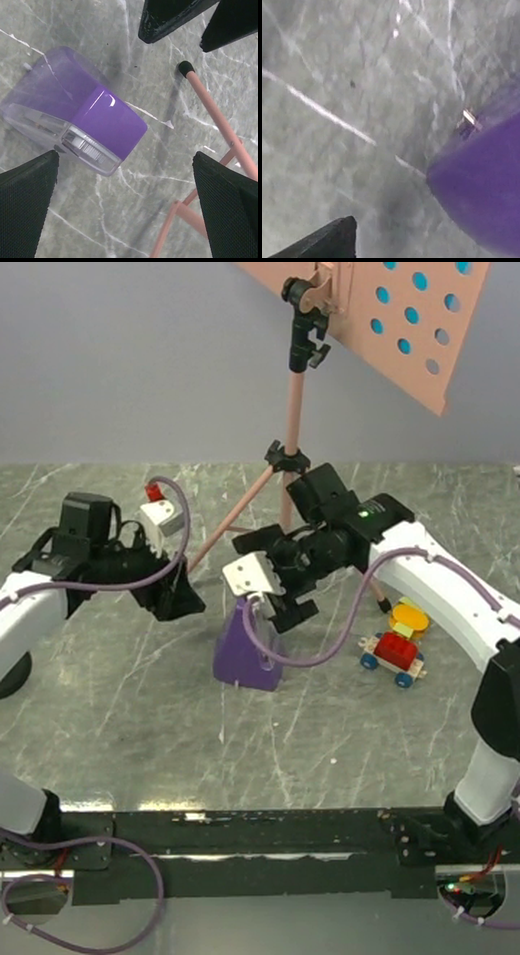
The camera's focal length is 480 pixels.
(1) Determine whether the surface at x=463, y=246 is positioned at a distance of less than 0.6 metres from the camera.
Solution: yep
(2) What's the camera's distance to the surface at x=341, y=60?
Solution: 0.316 metres
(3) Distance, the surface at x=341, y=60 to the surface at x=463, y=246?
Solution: 0.140 metres
